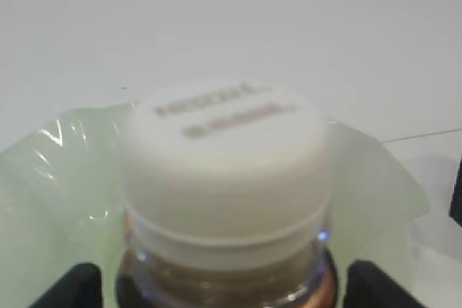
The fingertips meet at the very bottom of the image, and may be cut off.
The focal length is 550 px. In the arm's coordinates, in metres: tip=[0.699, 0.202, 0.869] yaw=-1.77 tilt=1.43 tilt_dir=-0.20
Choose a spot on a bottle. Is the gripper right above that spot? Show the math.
Bottle: pixel (226, 278)
Going straight down, the gripper lands at: (223, 301)
Error right in the picture: about -0.001 m
Error up in the picture: about -0.031 m, after correcting for the viewing angle (in raw pixels, the point is above the landing spot)
Picture right, in the arm's axes = (cos(yaw), sin(yaw)) = (cos(-1.77), sin(-1.77)) = (-0.198, -0.980)
Picture up, in the arm's axes = (-sin(yaw), cos(yaw)) = (0.980, -0.198)
Move = error right * picture right + error up * picture up = -0.001 * (-0.198, -0.980) + (-0.031) * (0.980, -0.198) = (-0.030, 0.007) m
New position = tip + move = (0.699, 0.202) + (-0.030, 0.007) = (0.669, 0.209) m
Distance to move = sqrt((-0.030)^2 + 0.007^2) = 0.031 m
Lined up (within 0.02 m)? 0.031 >= 0.02, so no
